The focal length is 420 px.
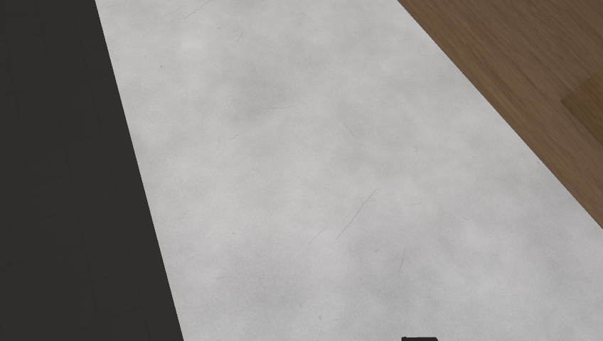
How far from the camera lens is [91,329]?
0.191 metres

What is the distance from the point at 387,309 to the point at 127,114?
0.180m

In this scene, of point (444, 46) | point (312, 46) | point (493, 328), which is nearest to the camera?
point (493, 328)

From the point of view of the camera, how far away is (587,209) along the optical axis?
1281mm

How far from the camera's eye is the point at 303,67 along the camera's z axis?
274 mm

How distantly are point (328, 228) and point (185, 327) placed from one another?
0.288ft

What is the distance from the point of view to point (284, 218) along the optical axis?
0.229 meters

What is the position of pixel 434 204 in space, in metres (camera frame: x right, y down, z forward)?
(0.078, 0.020, 0.246)

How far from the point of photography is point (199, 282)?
208 millimetres

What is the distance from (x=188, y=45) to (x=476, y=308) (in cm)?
23.0

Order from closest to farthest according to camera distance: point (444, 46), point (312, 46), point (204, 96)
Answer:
point (204, 96) < point (312, 46) < point (444, 46)

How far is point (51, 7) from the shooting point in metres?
0.260

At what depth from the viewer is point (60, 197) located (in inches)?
8.40

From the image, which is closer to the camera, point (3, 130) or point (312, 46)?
point (3, 130)

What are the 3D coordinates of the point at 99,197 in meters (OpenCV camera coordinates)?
(-0.104, 0.014, 0.216)

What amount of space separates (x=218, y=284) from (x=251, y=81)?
0.412 ft

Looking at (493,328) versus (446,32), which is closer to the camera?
(493,328)

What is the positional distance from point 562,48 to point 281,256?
173.4 centimetres

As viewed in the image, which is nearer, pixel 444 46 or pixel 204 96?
pixel 204 96

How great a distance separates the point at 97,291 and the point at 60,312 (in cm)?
1.7

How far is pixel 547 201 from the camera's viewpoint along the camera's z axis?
0.259 meters

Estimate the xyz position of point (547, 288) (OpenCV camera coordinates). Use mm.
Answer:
(138, 67, 235)

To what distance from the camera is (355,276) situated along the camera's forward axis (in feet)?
0.727
